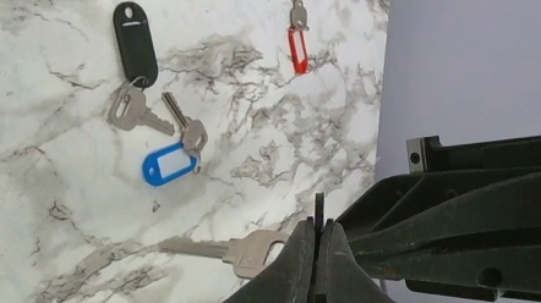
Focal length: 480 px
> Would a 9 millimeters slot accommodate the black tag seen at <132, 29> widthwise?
No.
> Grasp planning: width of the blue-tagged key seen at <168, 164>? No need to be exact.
Roughly 21 millimeters.
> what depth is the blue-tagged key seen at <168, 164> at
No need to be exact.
The depth is 316 millimeters.
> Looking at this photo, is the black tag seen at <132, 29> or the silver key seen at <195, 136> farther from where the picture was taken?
The silver key is farther.
